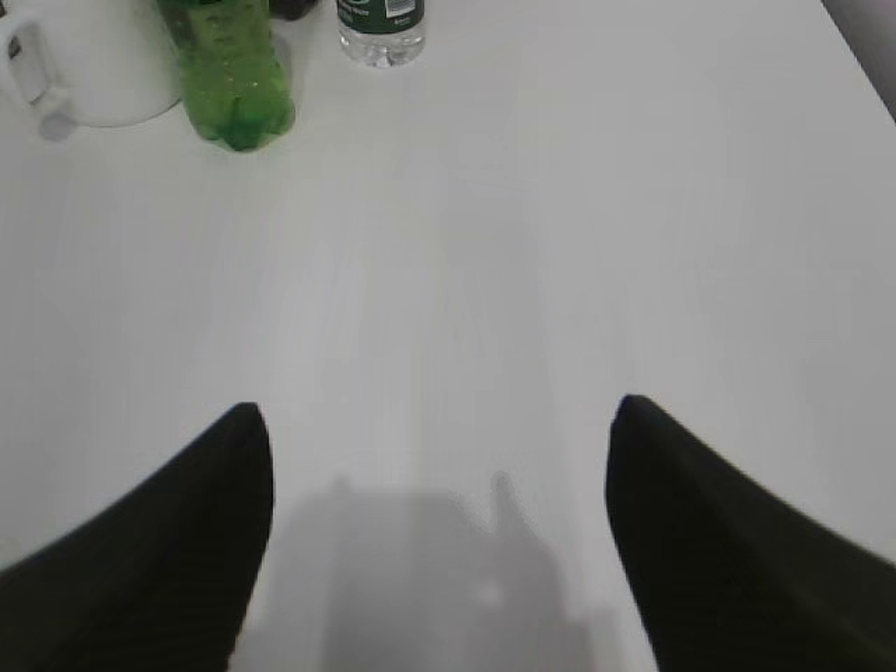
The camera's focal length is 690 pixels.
Question: If I want to set a napkin beside the sprite located at [231, 70] on the side facing the white mug located at [84, 63], which side of the sprite located at [231, 70] is that in the image, left or right?
Answer: Left.

Question: If a finger tracing straight across the picture must touch the sprite located at [231, 70] before the white mug located at [84, 63], does it start from the left or right?
Answer: Right.

